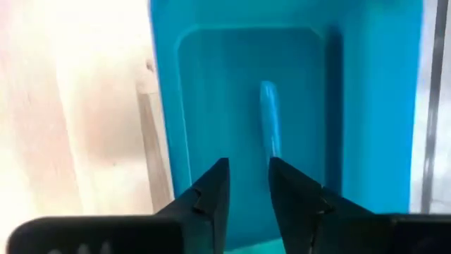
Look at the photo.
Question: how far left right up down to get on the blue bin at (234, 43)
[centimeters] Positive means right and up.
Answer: [-0.7, 5.4]

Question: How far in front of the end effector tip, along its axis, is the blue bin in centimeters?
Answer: 7.5

